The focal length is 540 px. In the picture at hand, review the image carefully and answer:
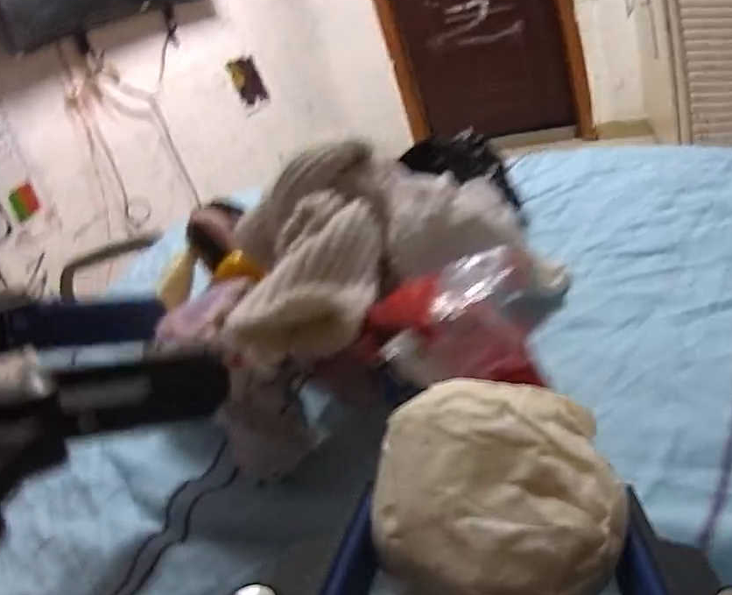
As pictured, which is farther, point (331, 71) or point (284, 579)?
point (331, 71)

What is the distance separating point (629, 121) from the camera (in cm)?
229.8

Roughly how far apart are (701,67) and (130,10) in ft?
6.03

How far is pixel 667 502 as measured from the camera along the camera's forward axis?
116 mm

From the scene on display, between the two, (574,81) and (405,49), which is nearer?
(574,81)

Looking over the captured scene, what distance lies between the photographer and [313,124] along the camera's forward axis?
2.31 meters

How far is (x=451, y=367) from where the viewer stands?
0.459 feet

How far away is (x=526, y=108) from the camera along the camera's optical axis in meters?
2.47

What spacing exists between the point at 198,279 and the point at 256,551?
24.2cm

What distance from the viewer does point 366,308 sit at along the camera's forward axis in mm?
160

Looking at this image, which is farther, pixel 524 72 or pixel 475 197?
pixel 524 72

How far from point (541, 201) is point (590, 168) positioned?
0.05 meters

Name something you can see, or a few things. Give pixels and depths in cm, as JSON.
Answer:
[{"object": "crumpled cream paper ball", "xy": [498, 512], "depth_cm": 9.0}]

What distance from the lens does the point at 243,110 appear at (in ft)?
5.92

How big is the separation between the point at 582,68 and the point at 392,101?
92.8 cm

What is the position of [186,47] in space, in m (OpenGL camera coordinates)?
(-0.600, 0.787, -1.518)

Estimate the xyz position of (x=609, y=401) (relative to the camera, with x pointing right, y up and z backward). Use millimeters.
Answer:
(75, -32, -153)

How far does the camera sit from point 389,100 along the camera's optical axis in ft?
8.51
